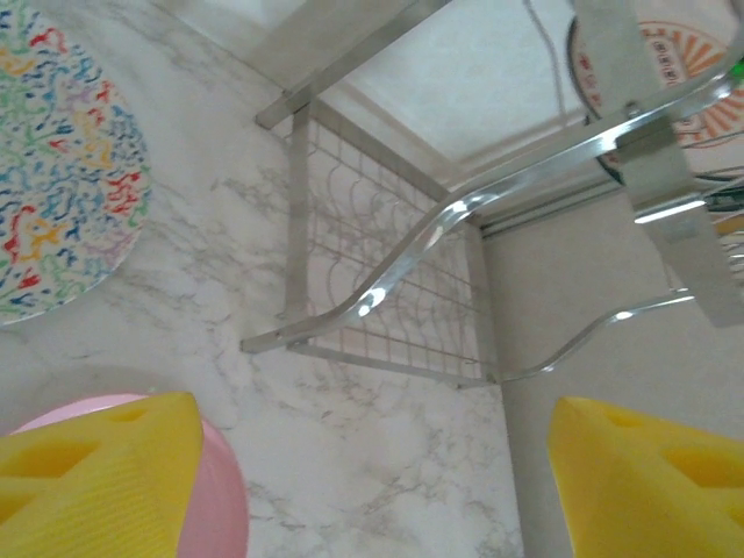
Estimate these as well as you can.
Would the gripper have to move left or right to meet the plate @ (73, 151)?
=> Left.
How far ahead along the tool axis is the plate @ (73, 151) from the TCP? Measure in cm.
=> 26.9 cm.
